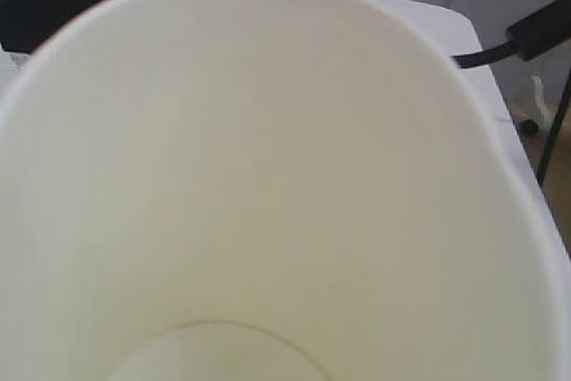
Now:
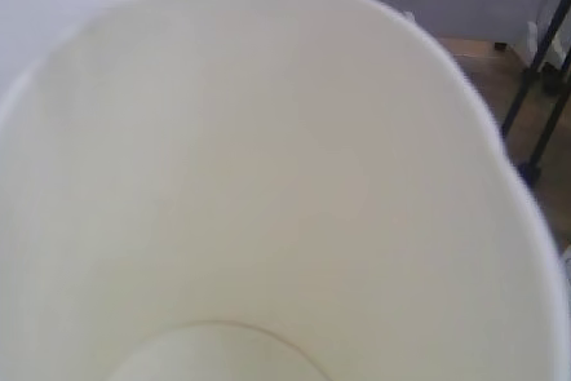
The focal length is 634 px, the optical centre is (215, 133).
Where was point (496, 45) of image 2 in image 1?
out of view
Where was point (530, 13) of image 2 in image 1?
out of view
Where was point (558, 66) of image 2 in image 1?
out of view
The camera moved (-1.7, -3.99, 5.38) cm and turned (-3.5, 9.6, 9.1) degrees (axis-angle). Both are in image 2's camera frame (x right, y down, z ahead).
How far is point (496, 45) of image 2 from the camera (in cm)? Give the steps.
Match in image 1: out of view, so can't triangulate
Depth ~ 201.3 cm
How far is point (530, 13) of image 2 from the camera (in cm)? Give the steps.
Match in image 1: out of view, so can't triangulate
Depth ~ 191.7 cm
